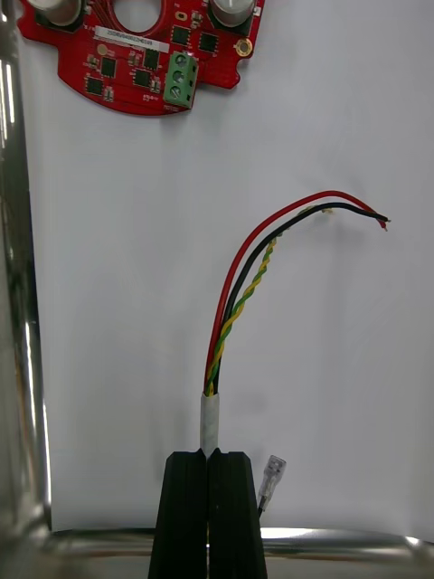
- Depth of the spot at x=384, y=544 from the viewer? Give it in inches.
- 7.3 in
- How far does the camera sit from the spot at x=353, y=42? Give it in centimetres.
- 13.8 cm
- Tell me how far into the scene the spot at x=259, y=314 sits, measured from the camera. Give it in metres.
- 0.163 m
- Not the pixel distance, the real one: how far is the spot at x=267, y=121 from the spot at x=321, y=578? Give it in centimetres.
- 21.9 cm
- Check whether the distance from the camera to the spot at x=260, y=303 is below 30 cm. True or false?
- true
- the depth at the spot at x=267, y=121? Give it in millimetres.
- 144 mm
